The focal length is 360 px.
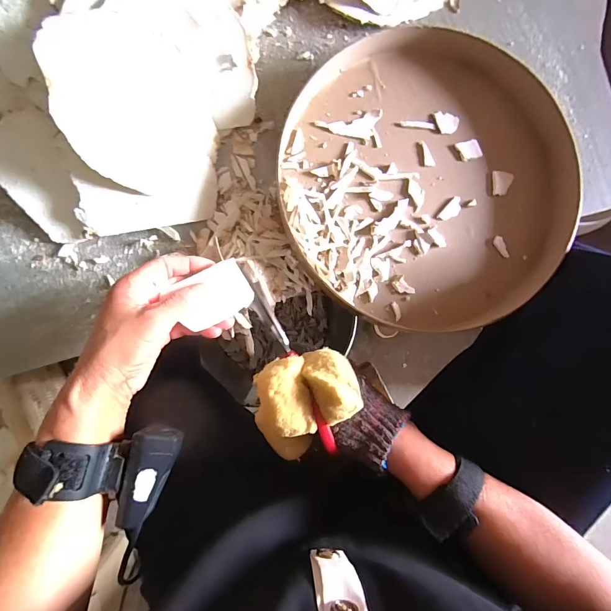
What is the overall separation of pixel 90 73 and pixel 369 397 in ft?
1.166

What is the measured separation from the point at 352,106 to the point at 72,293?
35.3cm

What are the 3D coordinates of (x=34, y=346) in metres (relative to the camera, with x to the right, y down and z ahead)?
(-0.274, 0.042, 0.361)

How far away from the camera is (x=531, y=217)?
393 mm

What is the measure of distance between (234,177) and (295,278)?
12.6 cm

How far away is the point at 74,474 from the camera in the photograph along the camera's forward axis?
9.29 inches

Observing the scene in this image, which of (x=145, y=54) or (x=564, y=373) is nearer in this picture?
(x=145, y=54)

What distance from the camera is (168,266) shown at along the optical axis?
31.5 centimetres

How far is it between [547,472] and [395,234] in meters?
0.285

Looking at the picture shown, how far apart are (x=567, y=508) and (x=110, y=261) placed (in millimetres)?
510

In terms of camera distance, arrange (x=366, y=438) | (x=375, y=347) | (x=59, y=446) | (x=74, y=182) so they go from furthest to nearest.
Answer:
(x=375, y=347) → (x=74, y=182) → (x=366, y=438) → (x=59, y=446)

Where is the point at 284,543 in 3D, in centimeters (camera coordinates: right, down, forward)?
(-1.6, 18.2, 27.3)

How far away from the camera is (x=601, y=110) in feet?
1.350

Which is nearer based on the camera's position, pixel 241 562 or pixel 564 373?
pixel 241 562

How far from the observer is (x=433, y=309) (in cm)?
38.1

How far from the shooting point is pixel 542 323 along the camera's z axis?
355 mm

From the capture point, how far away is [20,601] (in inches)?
8.55

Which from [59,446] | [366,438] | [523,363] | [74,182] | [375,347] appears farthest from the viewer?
[375,347]

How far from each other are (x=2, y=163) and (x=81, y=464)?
295 millimetres

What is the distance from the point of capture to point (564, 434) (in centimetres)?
34.4

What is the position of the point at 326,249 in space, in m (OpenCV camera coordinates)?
(0.021, -0.058, 0.367)

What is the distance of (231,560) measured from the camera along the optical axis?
0.252m

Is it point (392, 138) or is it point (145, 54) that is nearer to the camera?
point (145, 54)
